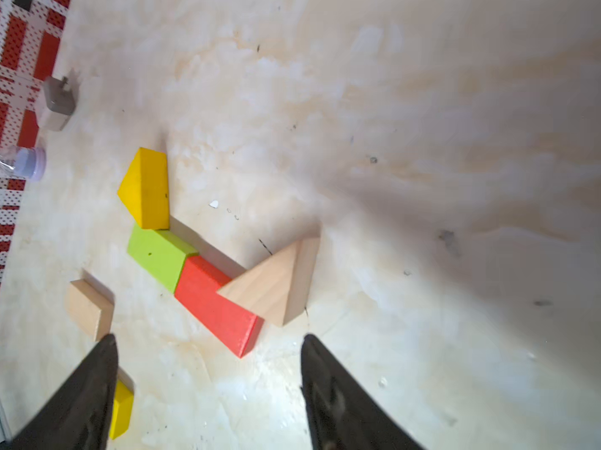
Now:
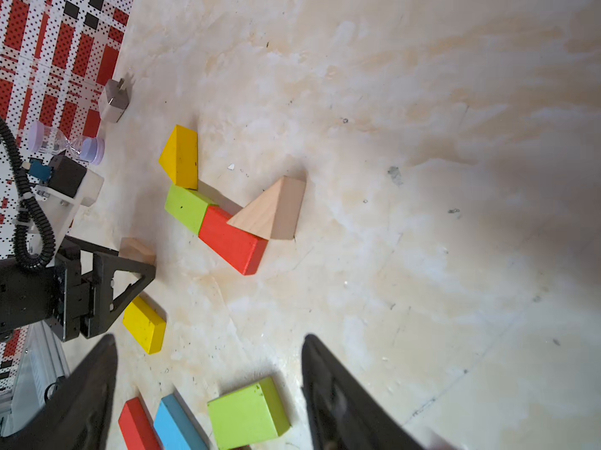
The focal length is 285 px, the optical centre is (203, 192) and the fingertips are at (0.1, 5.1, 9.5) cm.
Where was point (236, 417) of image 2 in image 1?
out of view
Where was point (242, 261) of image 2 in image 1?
[236, 340]
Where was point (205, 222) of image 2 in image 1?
[182, 278]
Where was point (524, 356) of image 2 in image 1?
out of view
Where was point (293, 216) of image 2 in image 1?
[305, 284]
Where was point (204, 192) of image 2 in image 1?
[178, 233]
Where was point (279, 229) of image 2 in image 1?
[292, 310]
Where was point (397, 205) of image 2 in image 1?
[454, 284]
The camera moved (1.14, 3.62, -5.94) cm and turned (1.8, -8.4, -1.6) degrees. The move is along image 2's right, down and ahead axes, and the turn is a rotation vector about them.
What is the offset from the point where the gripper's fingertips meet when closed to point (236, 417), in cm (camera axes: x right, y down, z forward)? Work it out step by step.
Same point in image 1: out of view, so can't triangulate
Depth by eye ~ 20.6 cm
Right of the camera ~ 2.4 cm
Down from the camera ~ 15.2 cm
Offset = (right, down, depth) - fingertips = (2.4, 15.2, 20.6) - (0.1, 5.1, 9.5) = (2.3, 10.1, 11.1) cm
Is that point where the fingertips would close? no
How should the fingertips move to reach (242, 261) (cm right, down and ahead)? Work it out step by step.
Same point in image 1: (236, 340)
Lens distortion: small
Without the rotation = (236, 340) rotated by (-1.8, 8.4, 1.6) degrees = (276, 357)
Shift in y = 357 - 261 = 96 px
Pixels from centre = 357 - 192 = 165 px
Depth = (focal length * move down - pixels from centre * move ahead) / shift = (285 * 3.62 - 165 * (-5.94)) / 96 = (1031.7 - (-980.1)) / 96 = 2011.8 / 96 = 21.0 cm
Right of the camera ~ 2.8 cm
Down from the camera ~ 4.7 cm
Offset = (right, down, depth) - fingertips = (2.8, 4.7, 21.0) - (0.1, 5.1, 9.5) = (2.7, -0.4, 11.5) cm
Is that point where the fingertips would close? no
